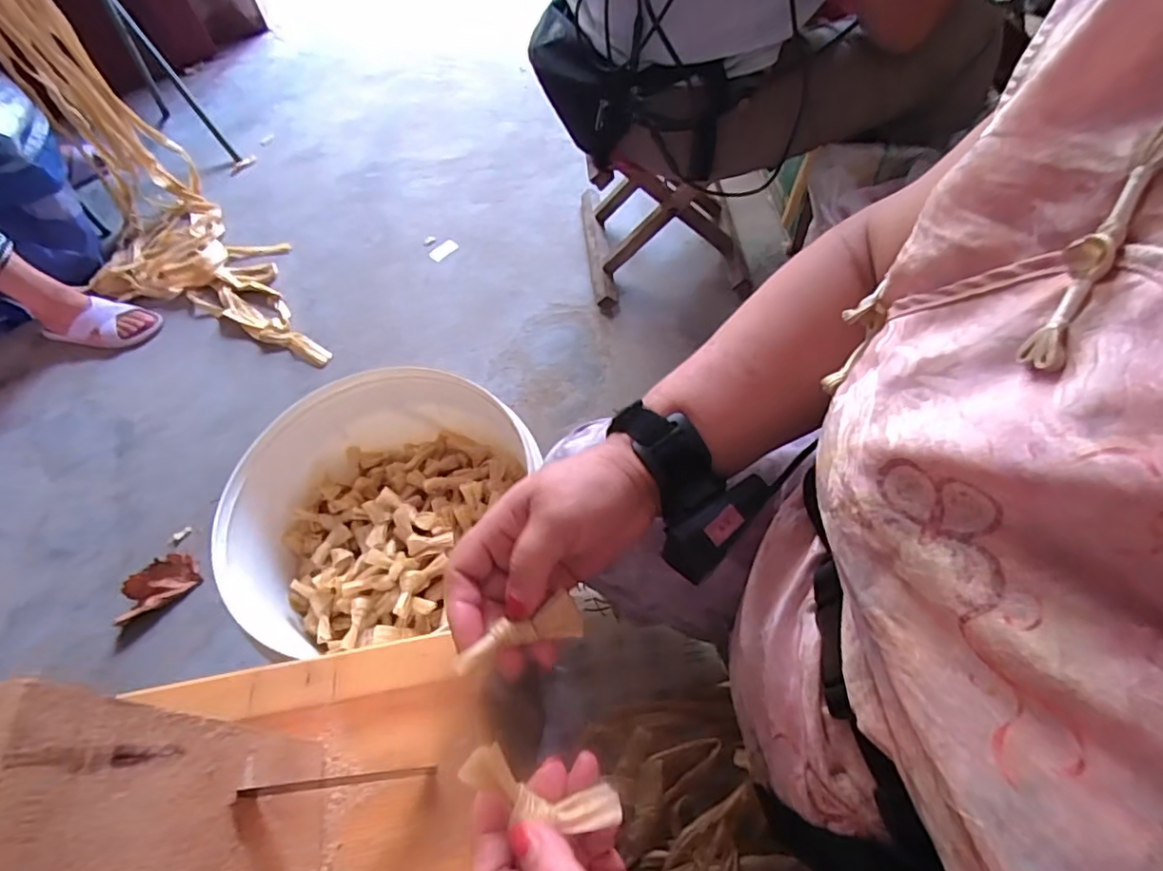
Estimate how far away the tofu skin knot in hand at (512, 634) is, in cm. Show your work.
Edge pixels: (454, 662), (582, 621)
True size ≈ 7.0 cm
Size in the image = sqrt((582 - 454)^2 + (662 - 621)^2) = 134 px
Focal length ≈ 580 px
Depth = focal length * true size / size in the image = 580 * 7.0 / 134 = 30.3 cm
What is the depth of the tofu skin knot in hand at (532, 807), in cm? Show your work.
Edge pixels: (462, 766), (621, 822)
True size ≈ 7.7 cm
Size in the image = sqrt((621 - 462)^2 + (822 - 766)^2) = 169 px
Depth = focal length * true size / size in the image = 580 * 7.7 / 169 = 26.4 cm
